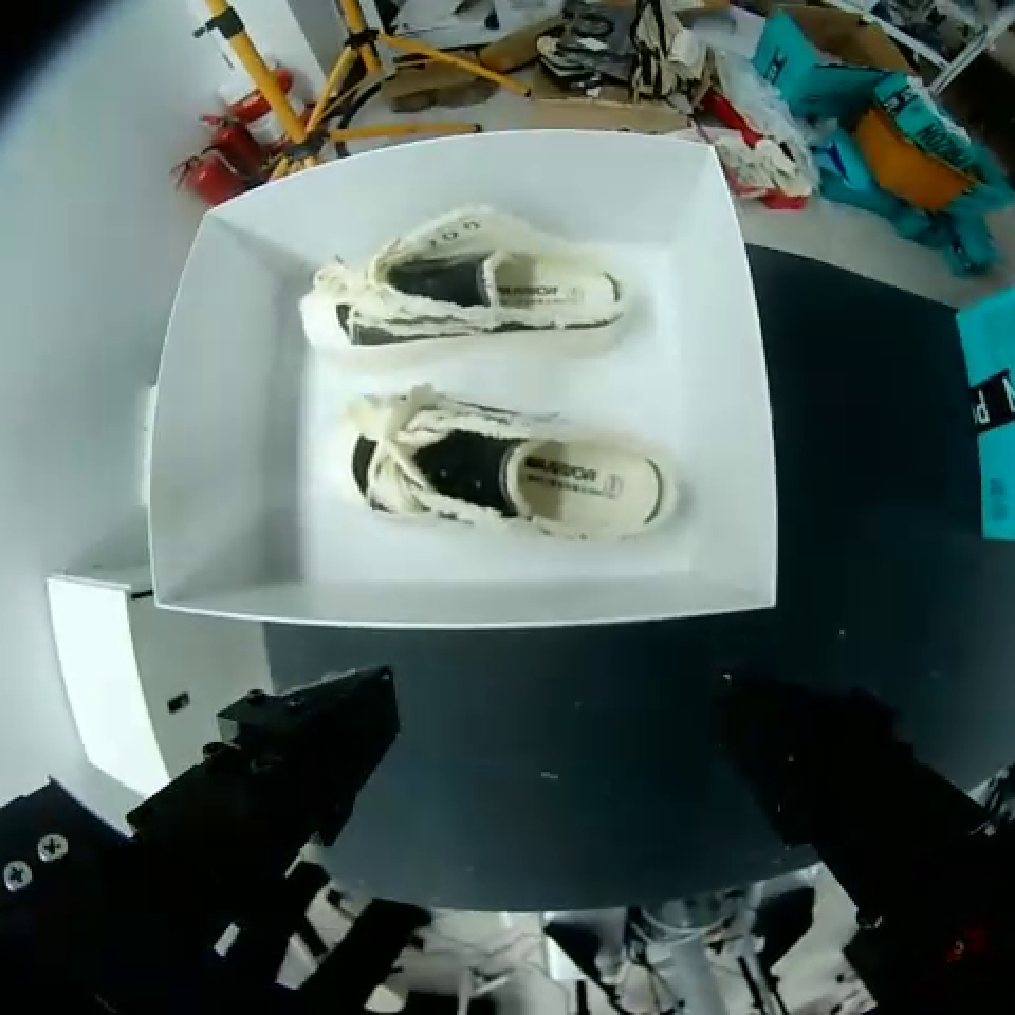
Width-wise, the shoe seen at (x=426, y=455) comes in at 6 cm.
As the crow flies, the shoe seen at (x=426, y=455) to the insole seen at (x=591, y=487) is 11 cm.
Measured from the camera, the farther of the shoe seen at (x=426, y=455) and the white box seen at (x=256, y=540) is the white box.
